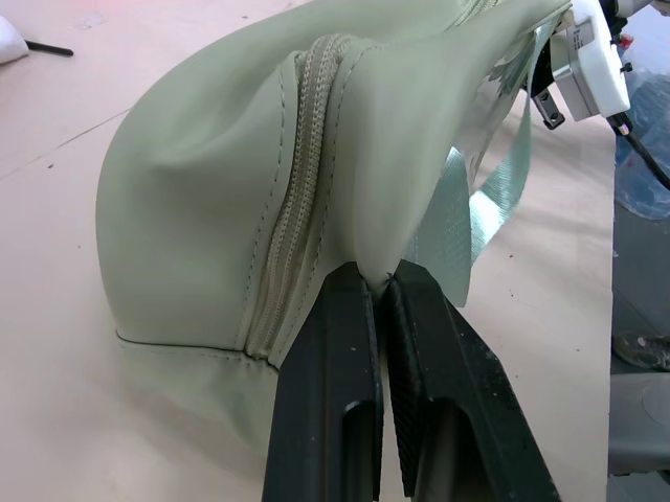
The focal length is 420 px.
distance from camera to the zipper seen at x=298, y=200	9.5 cm.
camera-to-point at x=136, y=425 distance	17.3 cm.
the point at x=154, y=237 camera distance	10.6 cm.
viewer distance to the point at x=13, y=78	32.7 cm.
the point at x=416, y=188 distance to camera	8.3 cm.
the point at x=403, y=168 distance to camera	8.2 cm.
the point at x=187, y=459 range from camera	16.6 cm.
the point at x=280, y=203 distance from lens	9.6 cm.
